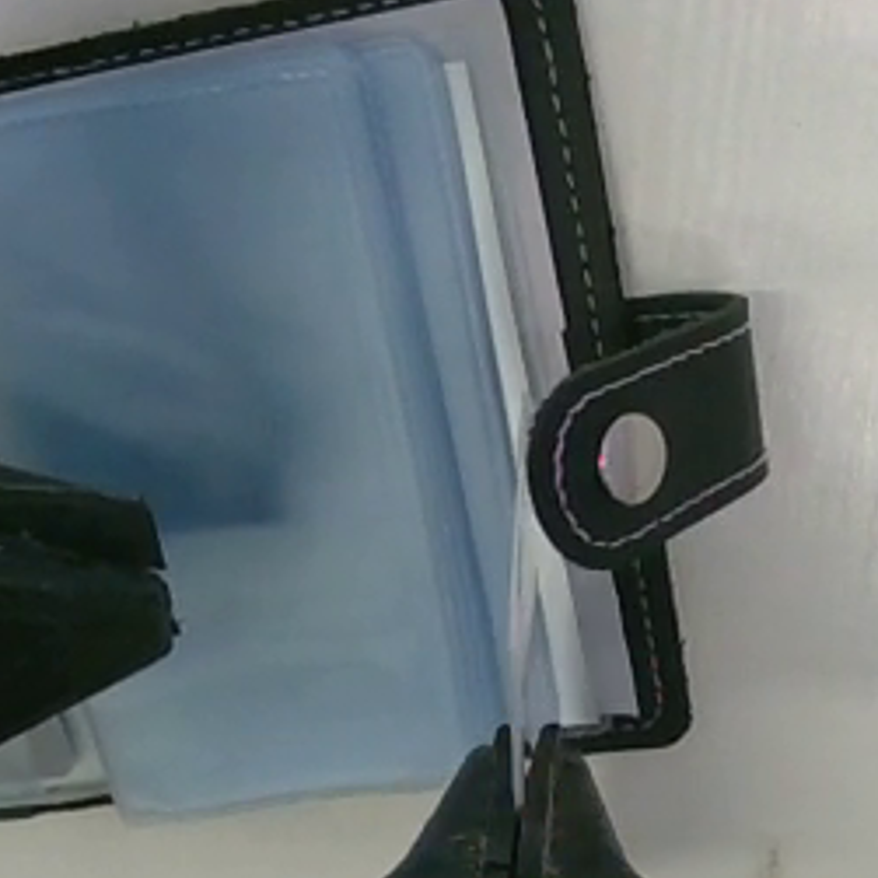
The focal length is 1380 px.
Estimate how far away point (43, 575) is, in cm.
14.0
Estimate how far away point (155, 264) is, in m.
0.168
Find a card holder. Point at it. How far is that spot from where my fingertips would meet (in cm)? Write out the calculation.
Where the fingertips would meet: at (530, 784), depth ≈ 14.9 cm
Card holder: at (264, 271), depth ≈ 16.8 cm
Ahead = object depth - fingertip depth = 16.8 - 14.9 = 1.9 cm
Right of the fingertips ≈ -3.3 cm
Down from the fingertips ≈ -6.0 cm
Distance = √(ahead² + right² + down²) = √(1.9² + (-3.3)² + (-6.0)²) = 7.1 cm
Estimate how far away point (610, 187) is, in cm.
17.0
